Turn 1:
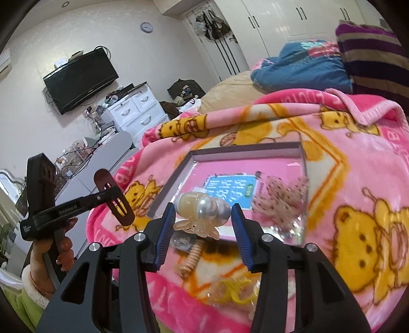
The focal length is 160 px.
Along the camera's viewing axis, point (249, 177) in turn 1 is 33 cm out.
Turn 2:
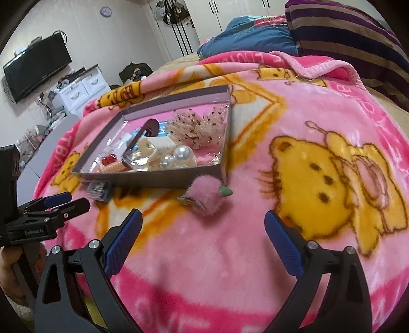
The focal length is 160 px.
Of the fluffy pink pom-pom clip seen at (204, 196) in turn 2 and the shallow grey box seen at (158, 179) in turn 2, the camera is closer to the fluffy pink pom-pom clip.
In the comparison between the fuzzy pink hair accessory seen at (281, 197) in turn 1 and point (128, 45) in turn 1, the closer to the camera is the fuzzy pink hair accessory seen at (281, 197) in turn 1.
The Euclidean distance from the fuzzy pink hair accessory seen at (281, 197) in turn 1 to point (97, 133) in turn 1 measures 157 cm.
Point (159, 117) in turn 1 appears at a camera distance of 159 cm.
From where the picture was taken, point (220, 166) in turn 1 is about 40 cm away.
